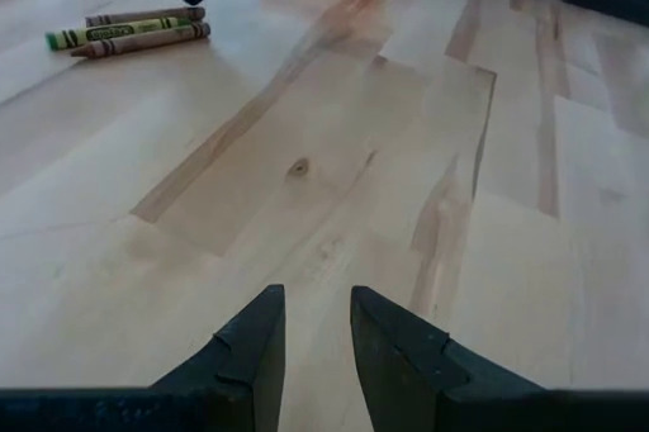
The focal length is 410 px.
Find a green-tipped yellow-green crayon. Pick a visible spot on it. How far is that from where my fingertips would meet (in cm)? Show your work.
Where the fingertips would meet: pixel (320, 303), depth ≈ 11.0 cm
Green-tipped yellow-green crayon: pixel (69, 38), depth ≈ 23.4 cm
Ahead = object depth − fingertip depth = 23.4 − 11.0 = 12.4 cm
Right of the fingertips ≈ -13.3 cm
Down from the fingertips ≈ -13.0 cm
Straight-line distance = √(ahead² + right² + down²) = √(12.4² + (-13.3)² + (-13.0)²) = 22.4 cm
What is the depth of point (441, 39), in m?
0.341
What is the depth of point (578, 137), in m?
0.268
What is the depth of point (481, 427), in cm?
4.9
